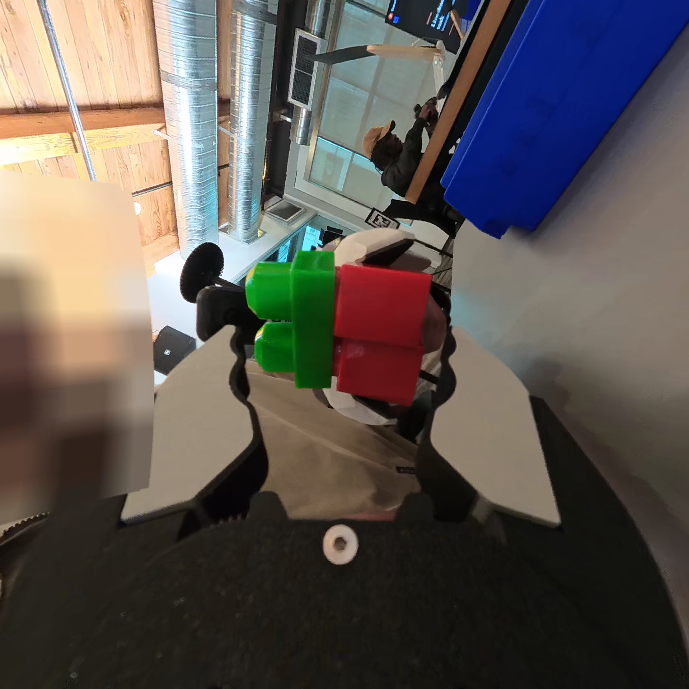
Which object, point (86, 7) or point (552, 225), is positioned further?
point (86, 7)

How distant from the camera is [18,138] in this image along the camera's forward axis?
1747mm

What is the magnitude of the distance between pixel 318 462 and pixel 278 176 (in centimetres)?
532.1

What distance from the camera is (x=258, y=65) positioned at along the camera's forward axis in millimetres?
2686

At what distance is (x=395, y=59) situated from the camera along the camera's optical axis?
12.730ft

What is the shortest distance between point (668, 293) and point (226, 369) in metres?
0.20

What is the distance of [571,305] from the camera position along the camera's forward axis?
197 mm

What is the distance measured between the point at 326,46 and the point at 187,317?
3600 mm

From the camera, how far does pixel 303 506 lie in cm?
31.1

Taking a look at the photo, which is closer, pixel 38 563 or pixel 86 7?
pixel 38 563

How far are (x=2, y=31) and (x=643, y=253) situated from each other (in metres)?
3.17

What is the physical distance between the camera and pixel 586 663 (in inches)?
1.49

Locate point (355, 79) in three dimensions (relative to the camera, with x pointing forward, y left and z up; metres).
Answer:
(4.119, -0.151, 3.776)

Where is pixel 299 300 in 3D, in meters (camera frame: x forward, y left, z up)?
(0.129, 0.020, 0.019)

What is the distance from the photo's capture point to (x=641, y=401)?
12.6 centimetres

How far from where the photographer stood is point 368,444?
39.6 centimetres

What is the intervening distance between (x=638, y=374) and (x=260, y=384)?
0.37m

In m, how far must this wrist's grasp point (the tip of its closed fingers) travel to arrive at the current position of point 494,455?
0.09

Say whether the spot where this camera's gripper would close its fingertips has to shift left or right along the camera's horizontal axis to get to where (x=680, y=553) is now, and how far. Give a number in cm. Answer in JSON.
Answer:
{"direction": "right", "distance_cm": 11.0}

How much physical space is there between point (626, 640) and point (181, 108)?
10.801 feet

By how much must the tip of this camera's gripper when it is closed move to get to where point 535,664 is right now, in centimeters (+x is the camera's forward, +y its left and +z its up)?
(-10.6, -2.5, -5.1)

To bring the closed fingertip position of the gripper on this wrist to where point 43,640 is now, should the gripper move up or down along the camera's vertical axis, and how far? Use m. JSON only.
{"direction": "down", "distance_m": 0.053}

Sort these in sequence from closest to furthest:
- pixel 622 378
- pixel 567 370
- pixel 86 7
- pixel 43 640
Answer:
pixel 43 640 → pixel 622 378 → pixel 567 370 → pixel 86 7

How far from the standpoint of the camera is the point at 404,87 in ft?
13.15

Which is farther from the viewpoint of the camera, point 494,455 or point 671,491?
point 671,491

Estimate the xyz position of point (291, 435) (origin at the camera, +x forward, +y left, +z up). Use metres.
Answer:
(0.365, 0.066, -0.115)

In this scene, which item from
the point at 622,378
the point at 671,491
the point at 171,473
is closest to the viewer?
the point at 171,473
